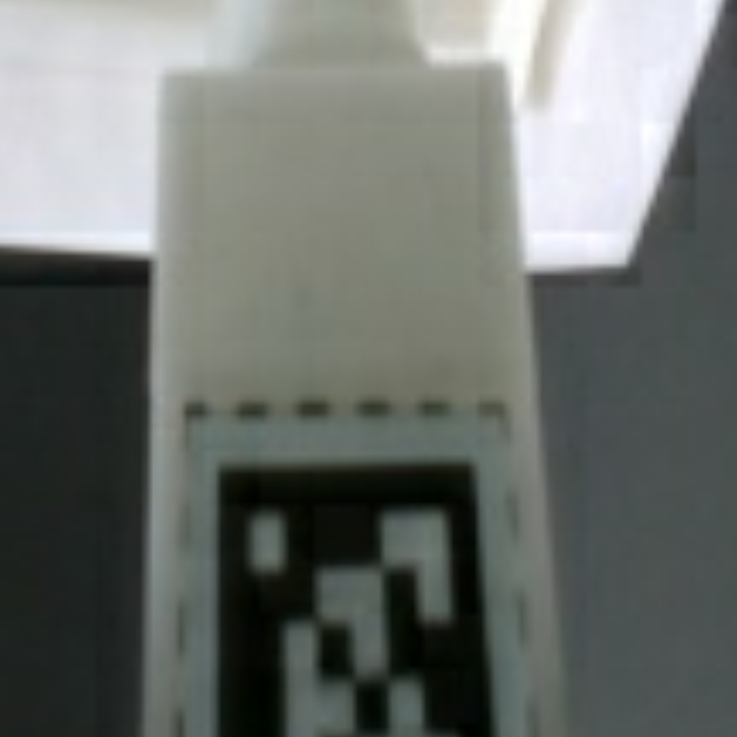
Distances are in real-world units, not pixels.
> What is the distance between pixel (617, 706) and pixel (310, 528), measured point to point? Round it. Reply in plain English.
Roughly 23 centimetres in a straight line.
> How much farther away does pixel (617, 706) sit than pixel (494, 733)? Round it. Reply in plain English.
I'd say 22 centimetres.
> is pixel (187, 501) behind pixel (672, 187) depth-wise
Write 1 for yes and 0 for no.
0
> Find the depth of pixel (160, 610). Round it. Reply in plain English.
7 centimetres.
> Camera distance of pixel (310, 528)? Round it. Reply in plain English.
I'd say 8 centimetres.
> Distance between pixel (160, 610) and pixel (351, 351) please
Round it. Reply in plain English.
About 2 centimetres apart.
